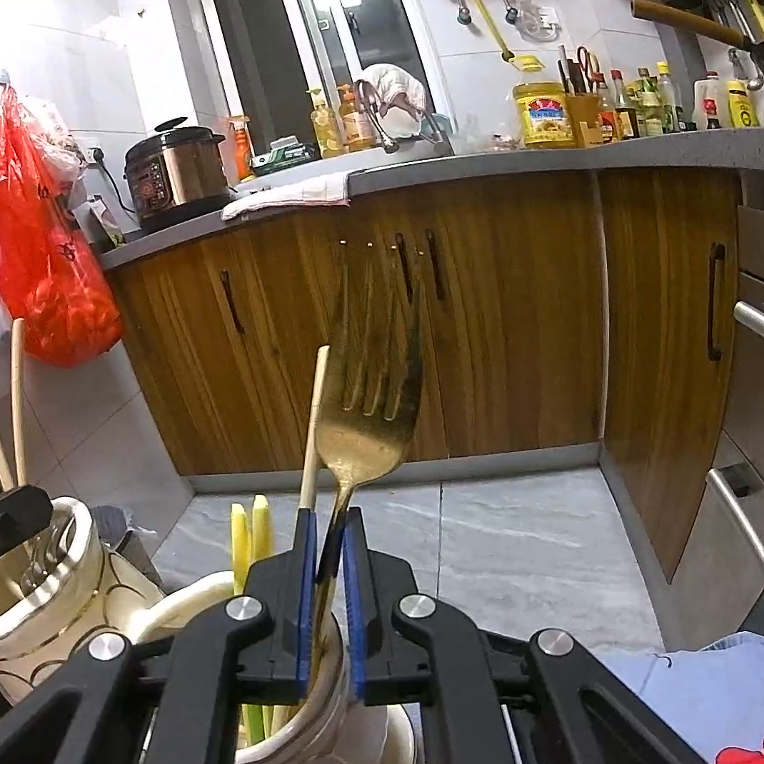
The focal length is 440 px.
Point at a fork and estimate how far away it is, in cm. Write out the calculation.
Pixel: (367, 423)
Endpoints: (317, 448), (401, 462)
Apparent size = √((401 − 317)² + (462 − 448)²) = 85 px
Real size ≈ 2.2 cm
Depth = focal length × real size / apparent size = 440 × 2.2 / 85 = 11.4 cm
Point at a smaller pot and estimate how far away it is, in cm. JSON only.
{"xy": [173, 172], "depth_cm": 93.7}
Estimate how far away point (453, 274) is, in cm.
84.5
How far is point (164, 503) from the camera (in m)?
1.209
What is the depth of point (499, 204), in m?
0.750
